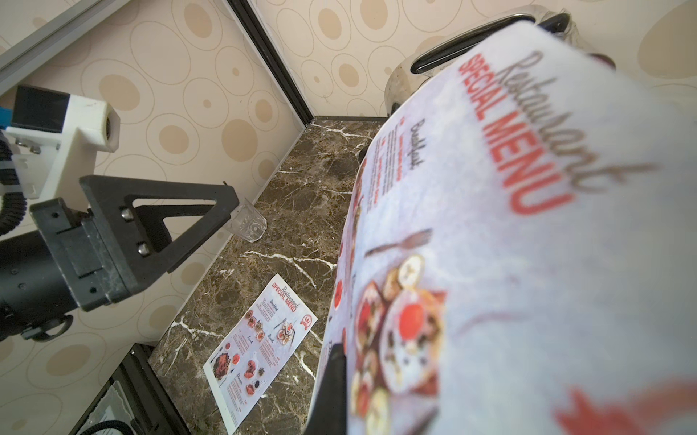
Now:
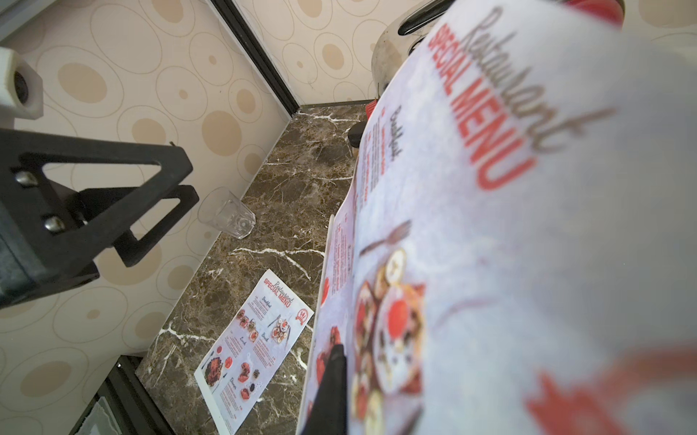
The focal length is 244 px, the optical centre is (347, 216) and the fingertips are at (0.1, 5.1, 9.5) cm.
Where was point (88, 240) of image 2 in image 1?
[165, 262]
